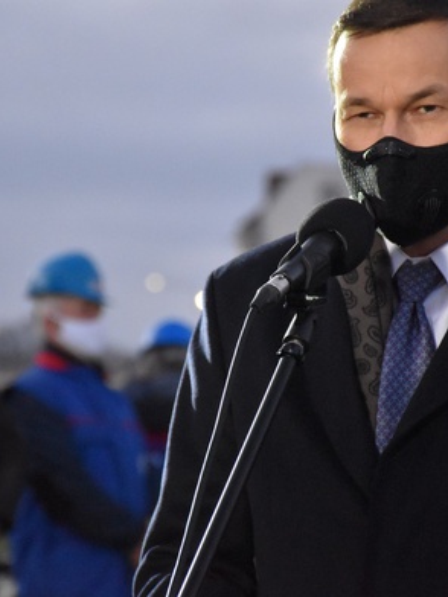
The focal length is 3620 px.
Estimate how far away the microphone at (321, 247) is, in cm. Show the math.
Edge pixels: (252, 307), (365, 201)
Actual size across the view ≈ 24.7 cm
Size in the image = sqrt((365 - 252)^2 + (307 - 201)^2) = 155 px
Distance = focal length * actual size / size in the image = 3620 * 24.7 / 155 = 576.9 cm
